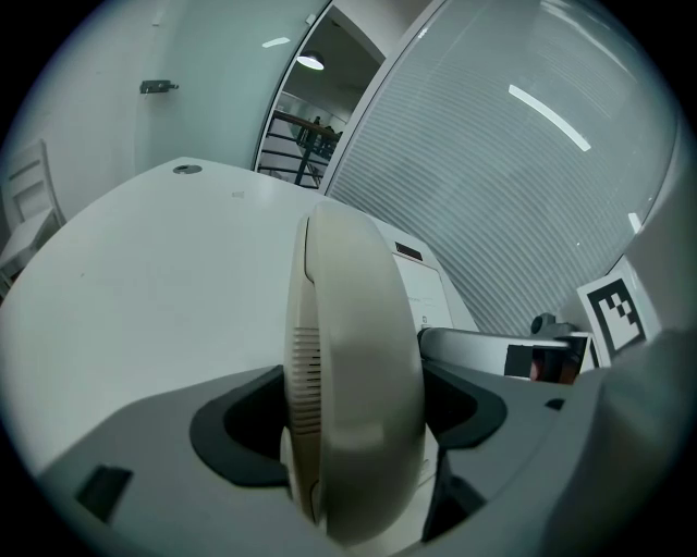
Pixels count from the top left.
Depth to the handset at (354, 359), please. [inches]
approximately 2.4 in
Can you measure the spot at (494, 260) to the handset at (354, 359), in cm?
approximately 58.2 cm
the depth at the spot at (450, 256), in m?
approximately 0.503 m
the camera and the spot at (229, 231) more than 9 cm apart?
yep
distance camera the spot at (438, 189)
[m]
approximately 0.458 m
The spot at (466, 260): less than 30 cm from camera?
nope
